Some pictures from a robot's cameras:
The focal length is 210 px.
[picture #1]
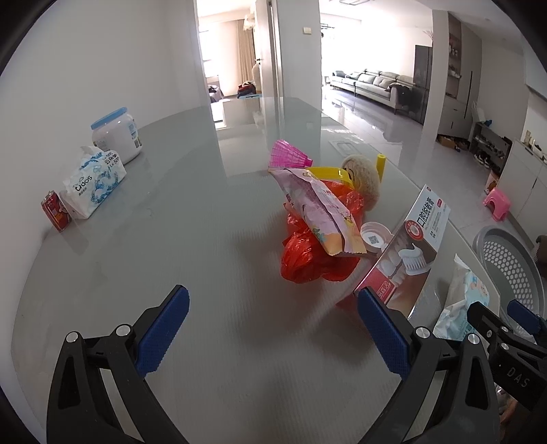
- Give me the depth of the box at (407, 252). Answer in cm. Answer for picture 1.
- Roughly 16.3 cm.
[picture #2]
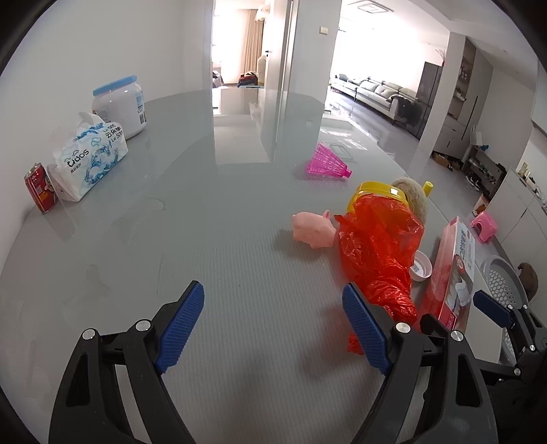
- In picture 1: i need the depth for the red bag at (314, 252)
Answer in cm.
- It's about 13.2 cm away.
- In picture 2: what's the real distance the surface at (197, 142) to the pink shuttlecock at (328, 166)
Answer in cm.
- 26.3 cm or so.
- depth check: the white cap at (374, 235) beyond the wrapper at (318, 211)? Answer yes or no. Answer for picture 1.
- Yes.
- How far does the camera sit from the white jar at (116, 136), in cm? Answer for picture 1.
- Estimated at 40.5 cm.
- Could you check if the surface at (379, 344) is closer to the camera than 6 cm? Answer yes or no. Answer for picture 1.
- No.
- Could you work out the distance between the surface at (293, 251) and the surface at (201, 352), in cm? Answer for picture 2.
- Around 13.4 cm.
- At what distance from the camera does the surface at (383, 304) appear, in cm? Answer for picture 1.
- Somewhere near 8.7 cm.
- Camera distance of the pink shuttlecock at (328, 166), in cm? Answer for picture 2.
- Close to 30.6 cm.
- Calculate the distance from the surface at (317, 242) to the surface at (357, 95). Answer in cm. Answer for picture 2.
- Approximately 583.3 cm.
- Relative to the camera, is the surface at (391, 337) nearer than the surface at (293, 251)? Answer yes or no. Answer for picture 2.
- Yes.
